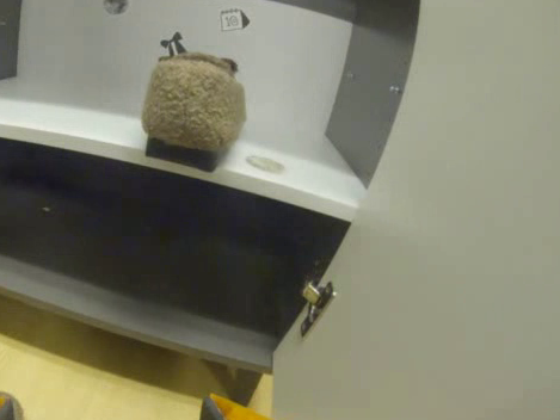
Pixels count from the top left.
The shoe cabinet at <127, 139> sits 29.7 cm from the camera.
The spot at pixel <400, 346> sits 19.8 cm from the camera.
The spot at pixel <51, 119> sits 29.9 cm from the camera.
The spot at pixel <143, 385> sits 39.2 cm from the camera.
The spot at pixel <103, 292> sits 36.4 cm from the camera.
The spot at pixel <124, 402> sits 35.8 cm from the camera.
